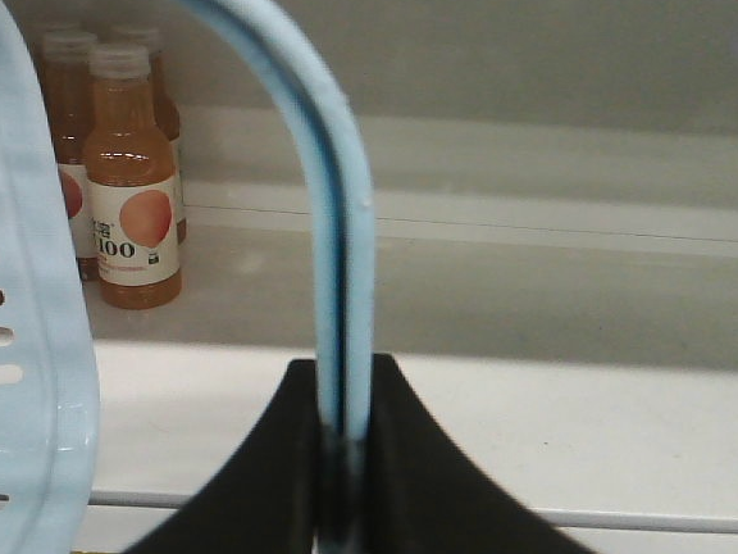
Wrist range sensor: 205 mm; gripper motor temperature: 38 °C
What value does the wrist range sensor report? The wrist range sensor reports 205 mm.
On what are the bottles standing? The bottles are standing on a shelf.
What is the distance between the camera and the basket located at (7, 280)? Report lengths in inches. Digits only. 8.8
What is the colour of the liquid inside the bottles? The liquid inside the bottles is orange-brown.
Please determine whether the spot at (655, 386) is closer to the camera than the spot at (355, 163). no
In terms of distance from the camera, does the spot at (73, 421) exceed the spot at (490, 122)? no
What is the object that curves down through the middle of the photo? It is a curved, light blue bar that resembles a handle.
